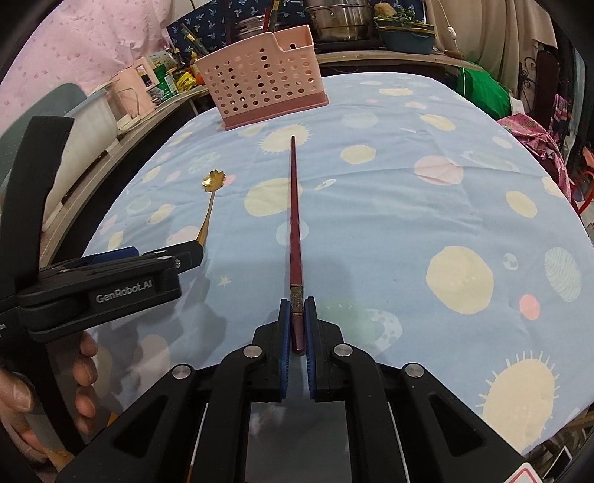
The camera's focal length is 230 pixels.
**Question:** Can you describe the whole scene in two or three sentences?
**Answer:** A table with a light blue cloth printed with pale spots and shapes fills most of the view, with a pink perforated basket standing toward the back. In front, a black gripper holds a slim dark red stick, and another black gripper arm on the left, with a hand near it, holds a gold-coloured spoon. Metal pots and other household items are visible in the background.

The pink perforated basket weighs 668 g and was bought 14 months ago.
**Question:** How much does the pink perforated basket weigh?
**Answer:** The pink perforated basket weighs 668 g.

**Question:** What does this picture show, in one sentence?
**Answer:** A black two-jawed gripper holds the end of a dark red stick over a table covered with a light blue patterned cloth.

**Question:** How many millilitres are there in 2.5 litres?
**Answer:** 2,500 millilitres

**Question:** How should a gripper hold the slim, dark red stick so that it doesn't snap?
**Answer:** Gently, without bending it

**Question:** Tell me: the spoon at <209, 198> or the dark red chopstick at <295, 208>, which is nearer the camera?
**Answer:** dark red chopstick

